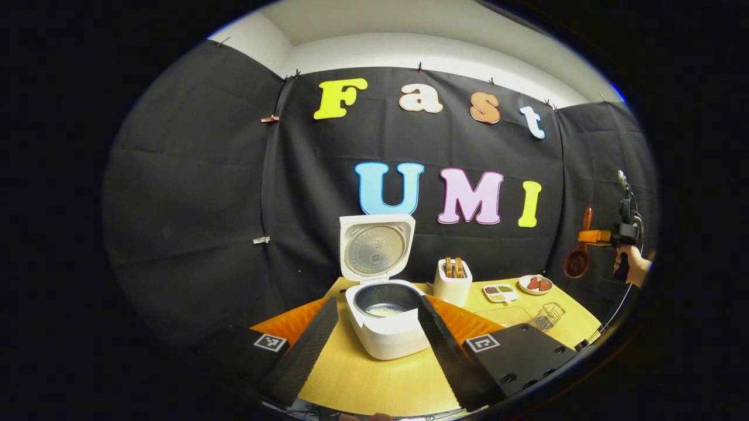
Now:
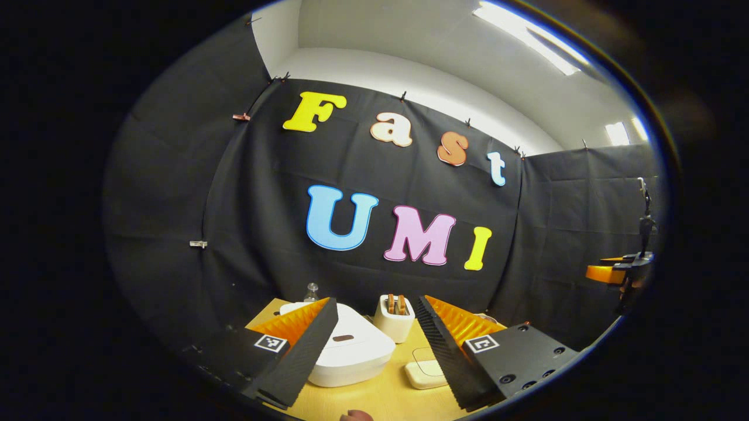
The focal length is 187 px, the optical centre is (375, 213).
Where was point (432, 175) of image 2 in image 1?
[471, 135]
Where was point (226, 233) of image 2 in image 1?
[285, 224]
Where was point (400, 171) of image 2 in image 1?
[439, 136]
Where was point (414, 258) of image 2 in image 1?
[468, 219]
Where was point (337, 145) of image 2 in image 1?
[372, 122]
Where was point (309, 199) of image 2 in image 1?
[358, 177]
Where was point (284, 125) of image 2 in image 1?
[315, 116]
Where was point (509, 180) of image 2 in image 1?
[548, 132]
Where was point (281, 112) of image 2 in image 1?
[307, 105]
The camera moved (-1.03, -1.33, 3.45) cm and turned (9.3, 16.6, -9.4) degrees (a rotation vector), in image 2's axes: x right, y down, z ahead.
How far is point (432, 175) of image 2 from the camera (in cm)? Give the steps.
Match in image 1: (471, 135)
Lens distortion: too large to triangulate
Depth: about 95.5 cm
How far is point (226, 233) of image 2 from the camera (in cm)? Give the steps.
Match in image 1: (285, 224)
Lens distortion: too large to triangulate
Depth: about 70.3 cm
